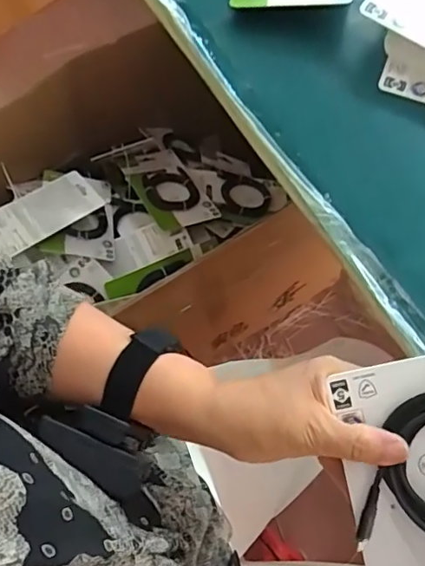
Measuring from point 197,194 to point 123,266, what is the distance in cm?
16.5

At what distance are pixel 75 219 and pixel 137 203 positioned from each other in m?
0.136

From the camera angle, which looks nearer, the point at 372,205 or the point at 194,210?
the point at 372,205

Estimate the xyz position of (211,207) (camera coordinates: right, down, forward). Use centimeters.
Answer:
(0.3, -10.6, 85.5)

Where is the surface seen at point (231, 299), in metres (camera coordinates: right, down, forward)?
(0.032, 0.032, 0.821)

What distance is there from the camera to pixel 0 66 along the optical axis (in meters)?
1.660

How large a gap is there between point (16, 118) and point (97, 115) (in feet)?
0.437

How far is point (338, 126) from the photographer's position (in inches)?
17.76

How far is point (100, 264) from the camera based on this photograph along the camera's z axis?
0.794 metres

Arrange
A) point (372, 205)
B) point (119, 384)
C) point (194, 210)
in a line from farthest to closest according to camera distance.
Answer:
point (194, 210) > point (372, 205) > point (119, 384)

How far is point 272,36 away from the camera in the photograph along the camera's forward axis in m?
0.482

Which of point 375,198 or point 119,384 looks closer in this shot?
point 119,384

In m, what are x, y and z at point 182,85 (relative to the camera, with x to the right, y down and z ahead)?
(-0.040, -0.296, 0.908)

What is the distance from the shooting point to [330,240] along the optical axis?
408 millimetres

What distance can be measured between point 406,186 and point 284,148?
0.329 feet

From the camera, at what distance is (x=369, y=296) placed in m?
0.385

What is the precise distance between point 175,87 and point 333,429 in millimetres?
737

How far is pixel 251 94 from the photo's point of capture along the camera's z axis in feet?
1.527

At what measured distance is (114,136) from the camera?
3.242 ft

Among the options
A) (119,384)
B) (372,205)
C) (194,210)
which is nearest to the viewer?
(119,384)

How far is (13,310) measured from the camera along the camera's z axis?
335 millimetres
